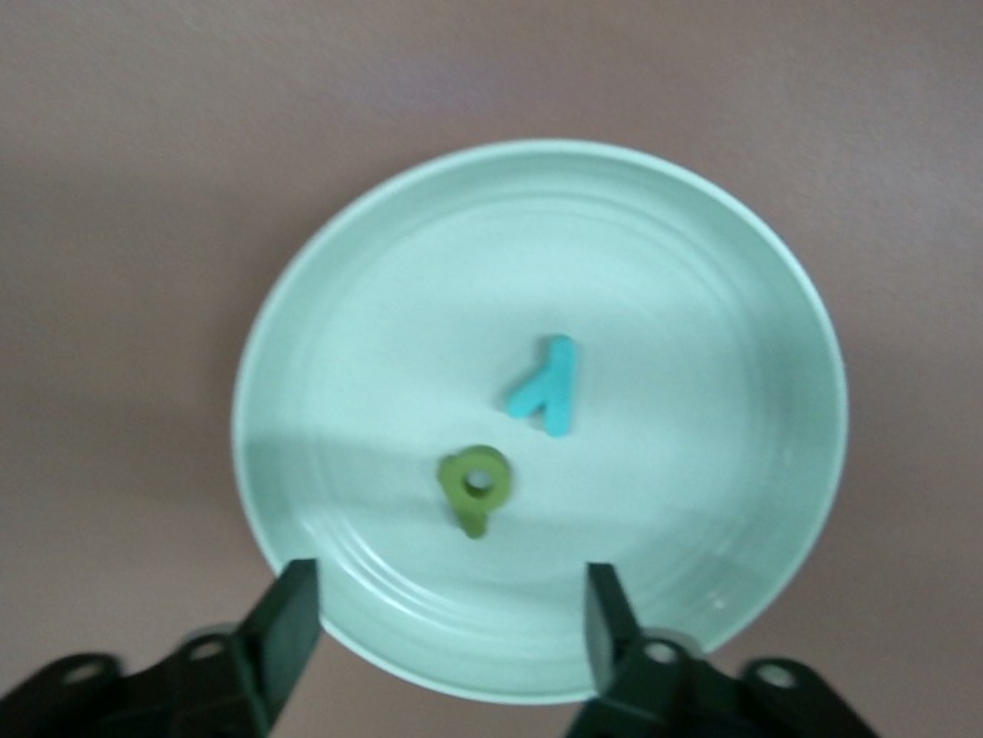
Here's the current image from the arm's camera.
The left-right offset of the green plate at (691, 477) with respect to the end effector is 3.3 inches to the right.
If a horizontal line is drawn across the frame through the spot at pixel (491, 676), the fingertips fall above it.
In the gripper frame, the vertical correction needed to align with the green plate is 0.6 inches up.
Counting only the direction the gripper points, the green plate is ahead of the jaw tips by 2.2 inches.
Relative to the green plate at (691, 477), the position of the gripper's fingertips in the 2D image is lower.
